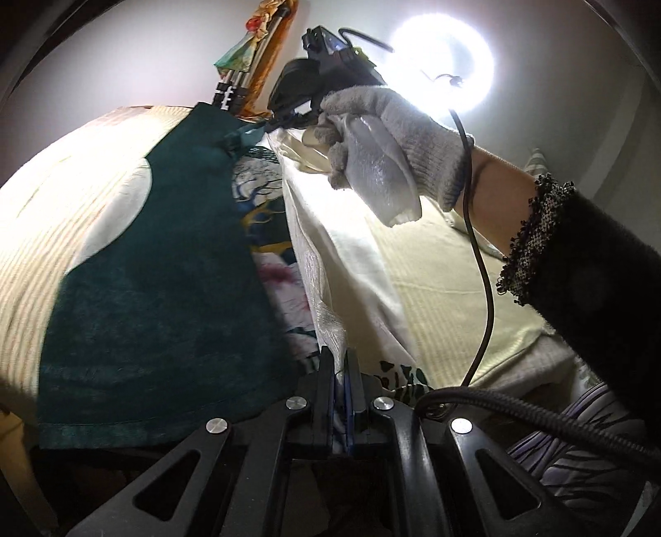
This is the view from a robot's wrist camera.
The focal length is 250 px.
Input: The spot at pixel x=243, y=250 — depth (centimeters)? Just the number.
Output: 16.5
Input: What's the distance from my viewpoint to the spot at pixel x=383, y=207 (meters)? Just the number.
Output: 0.176
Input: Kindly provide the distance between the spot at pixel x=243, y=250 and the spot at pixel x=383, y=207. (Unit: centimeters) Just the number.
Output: 10.4
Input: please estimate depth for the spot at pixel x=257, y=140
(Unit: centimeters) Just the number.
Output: 33.5
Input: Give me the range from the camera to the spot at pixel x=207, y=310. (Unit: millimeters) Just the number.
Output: 122
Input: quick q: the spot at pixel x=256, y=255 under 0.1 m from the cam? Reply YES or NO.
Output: NO
